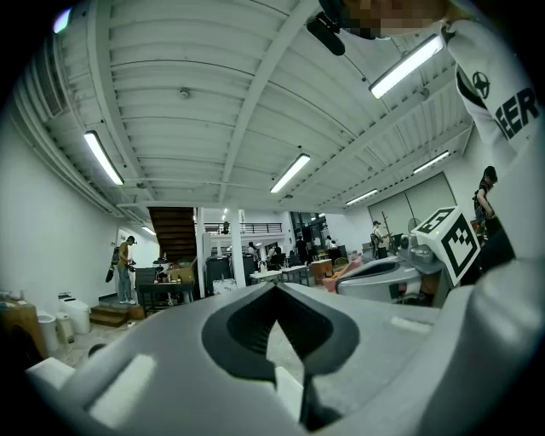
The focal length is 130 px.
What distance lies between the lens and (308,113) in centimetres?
135.1

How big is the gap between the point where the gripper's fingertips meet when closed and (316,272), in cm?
423.5

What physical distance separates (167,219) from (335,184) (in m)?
4.697

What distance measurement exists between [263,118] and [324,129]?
0.906 m

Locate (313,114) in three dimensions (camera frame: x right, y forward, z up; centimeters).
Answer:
(52.4, 136.4, 135.1)

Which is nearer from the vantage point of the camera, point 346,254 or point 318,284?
point 318,284

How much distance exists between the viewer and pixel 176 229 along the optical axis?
3.143m

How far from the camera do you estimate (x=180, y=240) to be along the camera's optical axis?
3.404m

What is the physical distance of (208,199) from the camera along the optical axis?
2896 mm

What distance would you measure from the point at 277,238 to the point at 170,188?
393.3 centimetres

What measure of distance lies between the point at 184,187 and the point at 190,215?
3.271ft

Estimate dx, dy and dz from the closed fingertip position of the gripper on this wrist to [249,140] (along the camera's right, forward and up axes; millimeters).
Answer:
(-364, 1577, 1178)

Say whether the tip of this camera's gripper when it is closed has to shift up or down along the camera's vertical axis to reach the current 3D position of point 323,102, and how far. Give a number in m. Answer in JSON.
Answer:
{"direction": "up", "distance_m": 1.467}

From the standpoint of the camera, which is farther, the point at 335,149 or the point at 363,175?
the point at 363,175

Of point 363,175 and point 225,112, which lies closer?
point 225,112

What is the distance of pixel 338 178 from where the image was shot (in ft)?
9.710

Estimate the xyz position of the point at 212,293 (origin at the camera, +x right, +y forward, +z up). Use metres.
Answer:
(-1.374, 2.486, -1.702)

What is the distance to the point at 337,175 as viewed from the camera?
9.345ft

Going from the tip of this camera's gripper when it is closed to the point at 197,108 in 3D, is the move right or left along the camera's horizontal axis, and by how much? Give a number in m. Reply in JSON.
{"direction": "left", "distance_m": 0.876}

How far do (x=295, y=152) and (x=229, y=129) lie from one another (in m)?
1.138

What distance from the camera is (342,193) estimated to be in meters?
3.871

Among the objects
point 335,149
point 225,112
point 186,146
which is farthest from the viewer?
point 335,149

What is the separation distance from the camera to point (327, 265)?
146.21 inches

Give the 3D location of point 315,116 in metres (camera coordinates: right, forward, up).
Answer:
(0.553, 1.385, 1.344)

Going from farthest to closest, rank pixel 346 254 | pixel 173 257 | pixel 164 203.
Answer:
pixel 346 254 → pixel 173 257 → pixel 164 203

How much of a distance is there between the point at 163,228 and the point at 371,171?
5.838 meters

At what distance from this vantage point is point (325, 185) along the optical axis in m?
3.242
